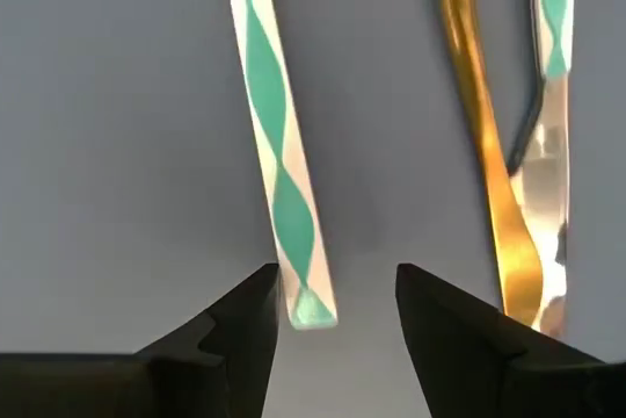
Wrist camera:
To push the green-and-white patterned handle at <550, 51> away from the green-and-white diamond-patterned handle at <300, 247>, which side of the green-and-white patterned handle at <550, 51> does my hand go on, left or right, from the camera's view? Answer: left
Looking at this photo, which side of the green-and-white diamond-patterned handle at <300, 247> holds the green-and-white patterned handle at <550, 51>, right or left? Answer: right
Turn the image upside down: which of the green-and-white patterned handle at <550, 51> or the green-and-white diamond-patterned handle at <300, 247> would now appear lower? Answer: the green-and-white patterned handle
